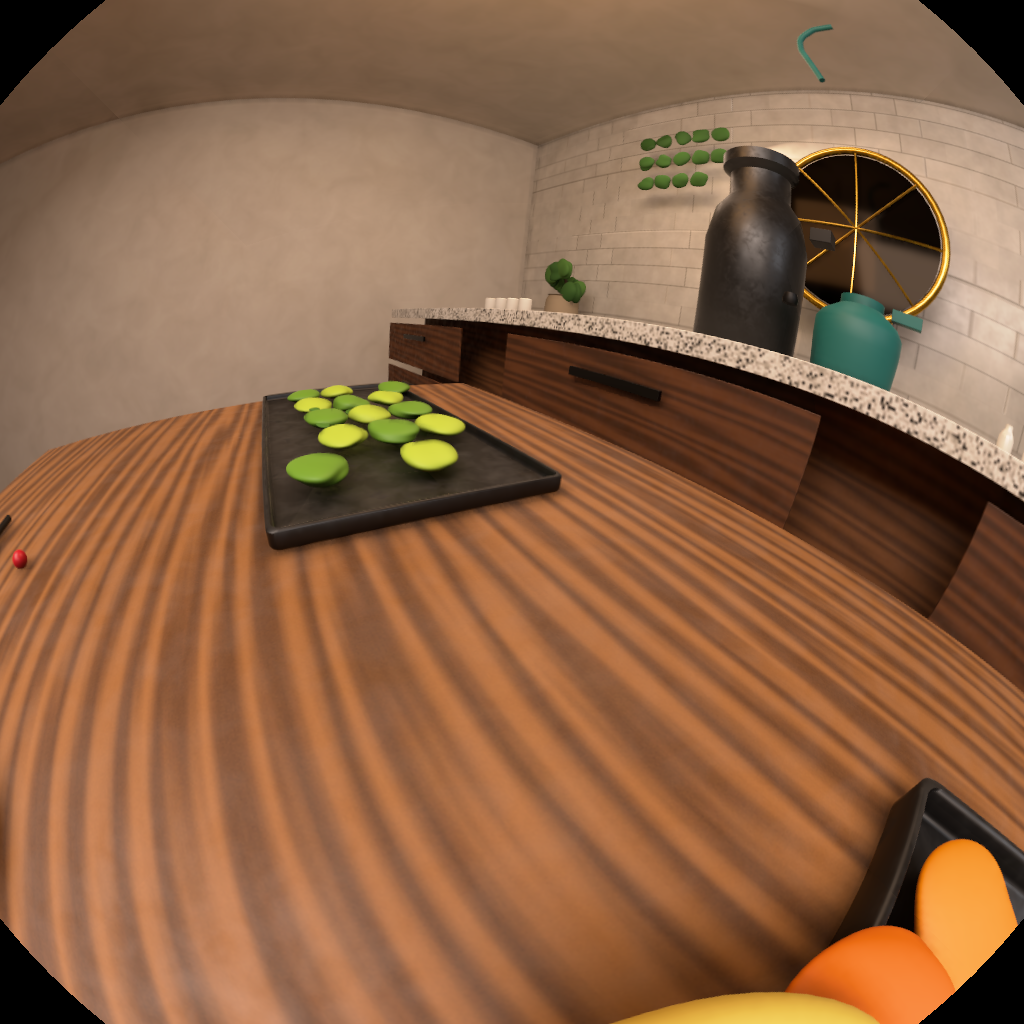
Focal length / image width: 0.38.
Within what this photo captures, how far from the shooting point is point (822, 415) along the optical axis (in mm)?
771

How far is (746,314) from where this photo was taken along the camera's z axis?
100.6cm

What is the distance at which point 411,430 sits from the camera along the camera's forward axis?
0.72 metres

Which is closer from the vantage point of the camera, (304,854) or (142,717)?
(304,854)

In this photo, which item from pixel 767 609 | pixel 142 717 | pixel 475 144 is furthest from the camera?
pixel 475 144

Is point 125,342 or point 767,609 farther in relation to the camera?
point 125,342

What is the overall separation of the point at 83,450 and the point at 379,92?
351.9 cm

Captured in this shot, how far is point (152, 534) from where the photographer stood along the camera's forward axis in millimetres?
395

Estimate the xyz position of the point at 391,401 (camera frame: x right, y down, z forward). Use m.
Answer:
(-0.311, -0.285, 0.958)

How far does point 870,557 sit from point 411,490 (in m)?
1.09

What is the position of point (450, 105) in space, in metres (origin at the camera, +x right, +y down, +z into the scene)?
(-0.547, -3.615, 2.130)

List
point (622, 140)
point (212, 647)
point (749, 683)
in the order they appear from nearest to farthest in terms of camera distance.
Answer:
point (212, 647), point (749, 683), point (622, 140)

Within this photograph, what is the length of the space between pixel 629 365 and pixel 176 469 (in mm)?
1155

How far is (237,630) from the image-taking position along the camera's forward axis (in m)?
0.30

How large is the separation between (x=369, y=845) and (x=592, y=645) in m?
0.25

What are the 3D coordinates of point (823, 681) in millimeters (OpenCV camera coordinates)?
(326, 178, 295)

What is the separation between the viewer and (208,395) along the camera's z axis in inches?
99.74

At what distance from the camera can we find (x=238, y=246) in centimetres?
211.2

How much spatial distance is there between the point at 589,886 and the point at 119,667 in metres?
0.42

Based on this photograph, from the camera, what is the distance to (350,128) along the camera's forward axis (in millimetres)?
2029

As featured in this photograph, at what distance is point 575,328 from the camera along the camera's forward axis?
112.0cm

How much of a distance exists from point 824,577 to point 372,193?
390.4cm
